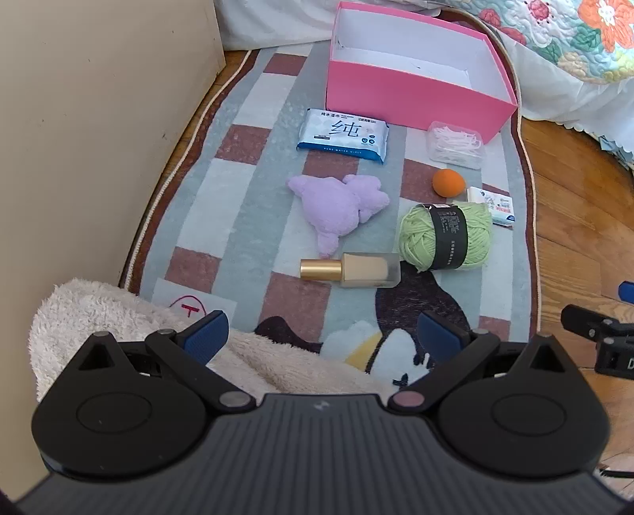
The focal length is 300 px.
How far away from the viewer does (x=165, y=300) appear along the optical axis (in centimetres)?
31.8

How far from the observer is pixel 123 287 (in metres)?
0.320

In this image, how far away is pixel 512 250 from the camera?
366 mm

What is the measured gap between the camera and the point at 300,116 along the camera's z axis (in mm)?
422

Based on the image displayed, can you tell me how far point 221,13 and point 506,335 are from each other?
0.704 meters

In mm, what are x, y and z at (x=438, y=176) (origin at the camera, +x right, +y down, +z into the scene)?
(160, -90, 367)

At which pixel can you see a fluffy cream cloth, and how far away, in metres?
[130,317], 0.186 metres

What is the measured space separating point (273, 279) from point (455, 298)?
0.224m

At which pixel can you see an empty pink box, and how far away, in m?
(412,101), 0.370 m

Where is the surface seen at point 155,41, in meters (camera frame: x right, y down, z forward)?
(-0.203, -0.250, 0.259)

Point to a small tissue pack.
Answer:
[493, 204]

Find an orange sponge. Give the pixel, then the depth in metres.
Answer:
(448, 182), 0.361 metres

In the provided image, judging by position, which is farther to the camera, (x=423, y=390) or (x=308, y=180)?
(x=308, y=180)

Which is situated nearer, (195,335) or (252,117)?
(195,335)

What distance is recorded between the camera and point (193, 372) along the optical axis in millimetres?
69

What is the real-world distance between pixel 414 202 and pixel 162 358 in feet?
1.195

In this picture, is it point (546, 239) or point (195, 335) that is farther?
point (546, 239)

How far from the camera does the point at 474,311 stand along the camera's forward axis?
1.095 ft

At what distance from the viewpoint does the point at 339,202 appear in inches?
13.11

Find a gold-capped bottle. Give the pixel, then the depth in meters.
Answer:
(351, 269), 0.312 meters

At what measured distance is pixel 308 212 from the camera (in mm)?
340

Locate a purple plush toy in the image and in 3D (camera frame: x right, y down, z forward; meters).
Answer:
(337, 208), at (0.021, -0.040, 0.331)

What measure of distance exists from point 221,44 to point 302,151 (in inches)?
10.90
